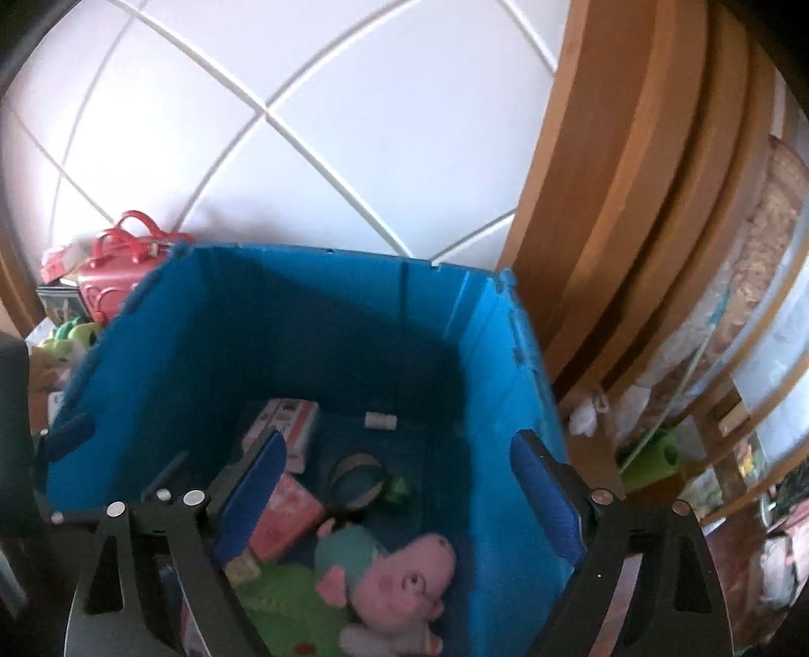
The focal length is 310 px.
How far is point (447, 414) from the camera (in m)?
0.383
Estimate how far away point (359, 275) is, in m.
0.324
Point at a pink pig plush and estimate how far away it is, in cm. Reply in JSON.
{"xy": [405, 581], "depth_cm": 22.6}
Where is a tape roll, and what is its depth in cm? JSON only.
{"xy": [357, 480], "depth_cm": 39.1}
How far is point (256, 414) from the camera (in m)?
0.449
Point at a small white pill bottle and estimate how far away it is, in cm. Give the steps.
Position in the image: (379, 421)
Edges: (363, 420), (396, 422)
Size in pixels = √((396 − 363)² + (422 − 420)²) = 33 px
Actual size ≈ 5.0 cm
Depth = focal length × actual size / size in pixels = 310 × 5.0 / 33 = 47.0 cm
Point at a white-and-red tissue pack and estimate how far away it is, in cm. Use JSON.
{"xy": [286, 425], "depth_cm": 38.1}
